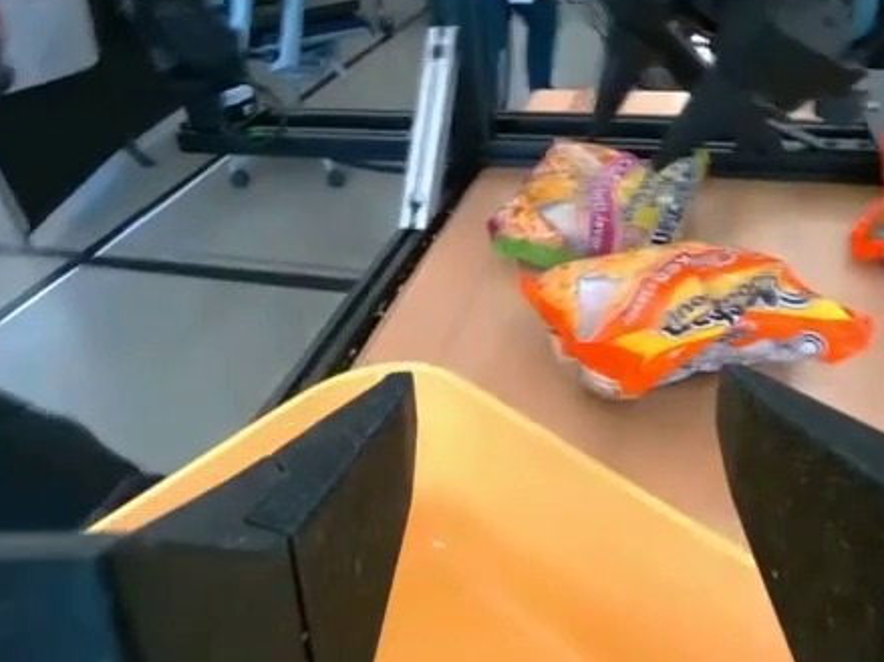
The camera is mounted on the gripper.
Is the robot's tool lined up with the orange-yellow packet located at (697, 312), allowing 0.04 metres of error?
no
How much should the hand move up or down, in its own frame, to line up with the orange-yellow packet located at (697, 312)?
down by 0.047 metres
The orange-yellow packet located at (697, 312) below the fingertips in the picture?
no
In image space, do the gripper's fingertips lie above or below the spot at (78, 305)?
below
